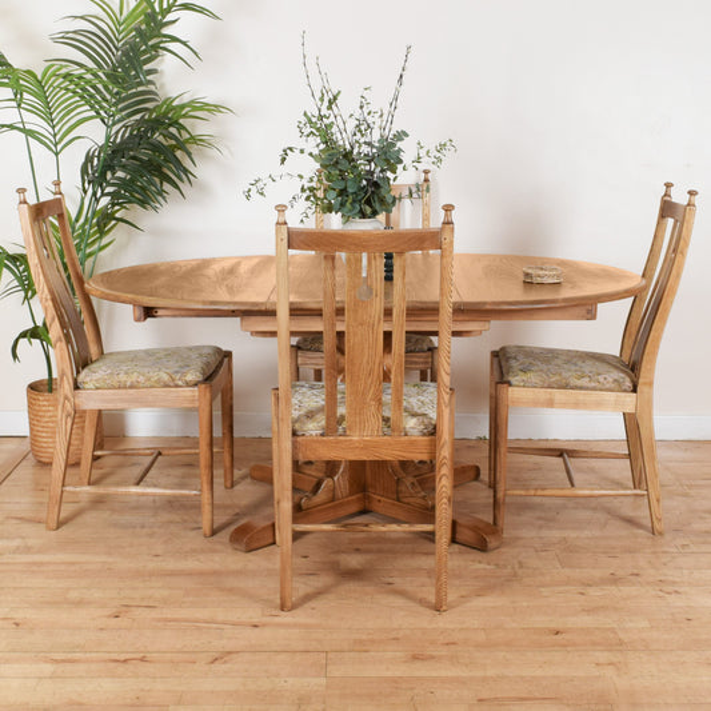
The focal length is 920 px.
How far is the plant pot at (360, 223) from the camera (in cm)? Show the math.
Endpoints: (342, 224), (384, 224)
Physical span ≈ 12.2 cm
Span in pixels = 384 - 342 = 42 px
Distance from the camera = focal length × physical span / span in pixels = 920 × 12.2 / 42 = 267.2 cm
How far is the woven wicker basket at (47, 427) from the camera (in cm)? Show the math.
Endpoints: (46, 379), (46, 464)
Physical span ≈ 31.1 cm
Span in pixels = 464 - 379 = 85 px
Distance from the camera = focal length × physical span / span in pixels = 920 × 31.1 / 85 = 336.6 cm
